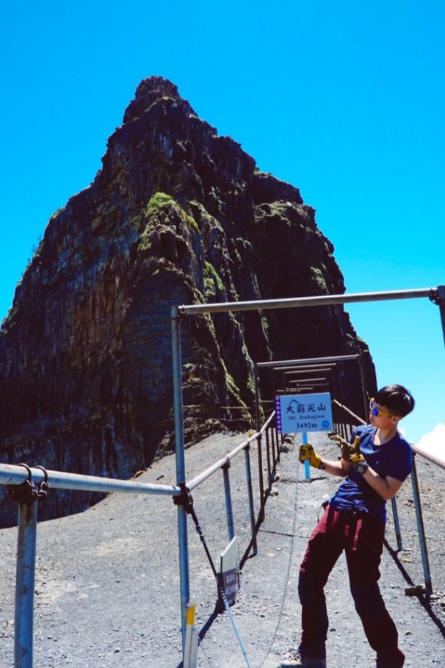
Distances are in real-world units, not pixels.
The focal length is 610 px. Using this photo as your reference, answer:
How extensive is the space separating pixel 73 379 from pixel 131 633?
141ft

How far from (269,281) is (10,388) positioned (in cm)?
3216

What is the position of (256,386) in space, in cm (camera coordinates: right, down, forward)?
(81, 123, 1442)

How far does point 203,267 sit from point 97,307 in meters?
9.56

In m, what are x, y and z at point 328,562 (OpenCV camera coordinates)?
(0.60, 1.29, 3.45)

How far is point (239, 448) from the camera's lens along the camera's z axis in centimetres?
642

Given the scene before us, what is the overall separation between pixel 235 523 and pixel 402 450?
5430 mm

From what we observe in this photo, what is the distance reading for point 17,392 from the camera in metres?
54.5

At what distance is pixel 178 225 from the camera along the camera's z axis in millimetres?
33709

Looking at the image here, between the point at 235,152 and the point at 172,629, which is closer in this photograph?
the point at 172,629

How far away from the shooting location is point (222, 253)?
56.2 metres

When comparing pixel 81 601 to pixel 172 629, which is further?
pixel 81 601

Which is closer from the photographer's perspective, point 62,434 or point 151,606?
point 151,606

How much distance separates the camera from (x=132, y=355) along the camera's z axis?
2944 cm

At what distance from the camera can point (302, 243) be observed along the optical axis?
261 feet

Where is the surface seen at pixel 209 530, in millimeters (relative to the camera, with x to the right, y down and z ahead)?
(-179, 2738, 8508)

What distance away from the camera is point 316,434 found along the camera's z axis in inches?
817

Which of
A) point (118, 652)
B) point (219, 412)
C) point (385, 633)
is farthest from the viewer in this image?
point (219, 412)

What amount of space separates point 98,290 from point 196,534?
37.0 m

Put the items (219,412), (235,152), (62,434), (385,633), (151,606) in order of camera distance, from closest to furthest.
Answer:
1. (385,633)
2. (151,606)
3. (219,412)
4. (62,434)
5. (235,152)

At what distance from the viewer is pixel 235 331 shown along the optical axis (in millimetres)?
48186

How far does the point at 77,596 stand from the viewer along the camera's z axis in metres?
5.85

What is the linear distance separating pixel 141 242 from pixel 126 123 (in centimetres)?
2679
